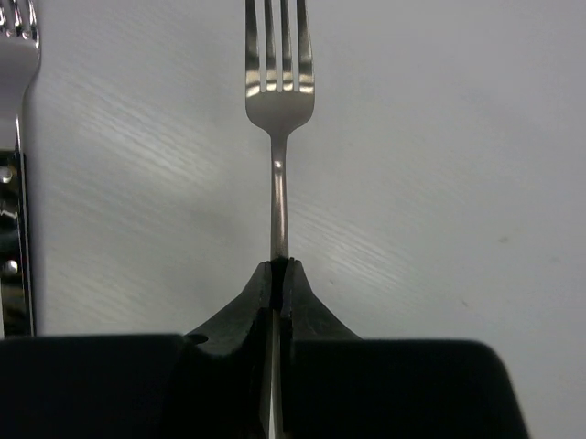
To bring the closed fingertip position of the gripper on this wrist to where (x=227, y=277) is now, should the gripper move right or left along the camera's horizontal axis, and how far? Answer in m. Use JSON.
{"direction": "left", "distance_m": 0.033}

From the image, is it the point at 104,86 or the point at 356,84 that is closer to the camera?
the point at 104,86

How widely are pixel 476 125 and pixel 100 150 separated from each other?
0.218 metres

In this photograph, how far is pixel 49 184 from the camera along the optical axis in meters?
0.182

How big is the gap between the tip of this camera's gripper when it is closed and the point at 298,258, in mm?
61

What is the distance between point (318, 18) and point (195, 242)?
141 mm

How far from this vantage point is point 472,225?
230mm

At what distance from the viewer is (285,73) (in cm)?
14.0

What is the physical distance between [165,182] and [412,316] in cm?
16.8

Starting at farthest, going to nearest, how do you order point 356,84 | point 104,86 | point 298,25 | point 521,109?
point 521,109 > point 356,84 > point 104,86 > point 298,25

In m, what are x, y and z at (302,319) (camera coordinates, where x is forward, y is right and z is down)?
(0.086, 0.002, 0.023)

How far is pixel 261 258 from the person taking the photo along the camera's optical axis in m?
0.206

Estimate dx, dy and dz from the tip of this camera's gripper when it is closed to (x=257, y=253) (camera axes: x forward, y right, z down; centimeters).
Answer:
(5.6, -1.6, -0.1)

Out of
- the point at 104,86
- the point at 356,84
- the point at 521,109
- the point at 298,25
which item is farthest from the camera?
the point at 521,109

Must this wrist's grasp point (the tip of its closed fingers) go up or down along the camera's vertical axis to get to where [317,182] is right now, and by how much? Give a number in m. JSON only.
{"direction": "up", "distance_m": 0.042}

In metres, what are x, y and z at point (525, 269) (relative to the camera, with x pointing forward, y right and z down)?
(0.240, 0.154, 0.032)

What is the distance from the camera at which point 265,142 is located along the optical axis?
7.88 inches

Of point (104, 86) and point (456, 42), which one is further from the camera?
point (456, 42)

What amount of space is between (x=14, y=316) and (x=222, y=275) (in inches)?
4.09

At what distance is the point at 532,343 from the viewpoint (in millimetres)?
247

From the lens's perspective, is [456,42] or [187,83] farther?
[456,42]

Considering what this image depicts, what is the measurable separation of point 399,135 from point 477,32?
8.1 centimetres

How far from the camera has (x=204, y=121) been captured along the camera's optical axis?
193mm

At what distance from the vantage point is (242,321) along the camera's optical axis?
3.35 inches

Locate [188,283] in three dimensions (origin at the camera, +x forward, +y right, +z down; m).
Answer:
(0.199, -0.059, 0.034)

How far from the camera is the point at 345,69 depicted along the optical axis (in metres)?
0.205

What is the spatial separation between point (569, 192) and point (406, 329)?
0.145 meters
